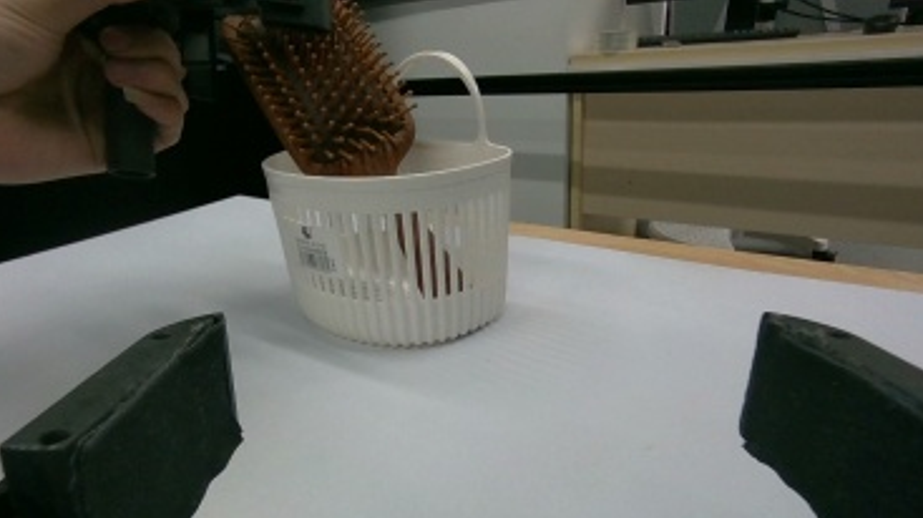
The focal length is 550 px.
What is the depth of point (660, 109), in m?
1.325
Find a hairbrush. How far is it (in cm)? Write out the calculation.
Position in the image: (328, 84)
Edge pixels: (264, 111), (378, 45)
Apparent size = sqrt((378 - 264)**2 + (111 - 45)**2) = 132 px
Actual size ~ 8.0 cm
Distance = focal length * actual size / apparent size = 550 * 8.0 / 132 = 33.3 cm
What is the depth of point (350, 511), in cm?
20.7
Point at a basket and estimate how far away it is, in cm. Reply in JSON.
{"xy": [393, 267], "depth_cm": 29.5}
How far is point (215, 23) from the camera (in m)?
0.320
